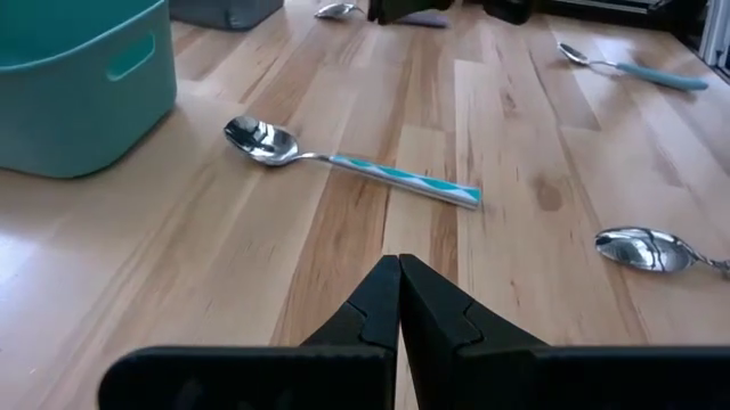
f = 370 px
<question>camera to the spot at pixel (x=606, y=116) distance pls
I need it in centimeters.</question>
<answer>34.2 centimeters.</answer>
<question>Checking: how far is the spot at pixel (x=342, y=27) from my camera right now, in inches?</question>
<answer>16.9 inches.</answer>
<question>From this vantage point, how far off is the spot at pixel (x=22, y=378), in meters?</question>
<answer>0.150 meters.</answer>
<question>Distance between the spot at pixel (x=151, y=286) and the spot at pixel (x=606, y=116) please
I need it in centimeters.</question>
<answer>38.8 centimeters.</answer>
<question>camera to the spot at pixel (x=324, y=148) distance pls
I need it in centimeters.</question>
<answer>27.3 centimeters.</answer>
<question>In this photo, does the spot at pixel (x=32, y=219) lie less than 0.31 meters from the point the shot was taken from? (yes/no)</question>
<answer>Yes.</answer>
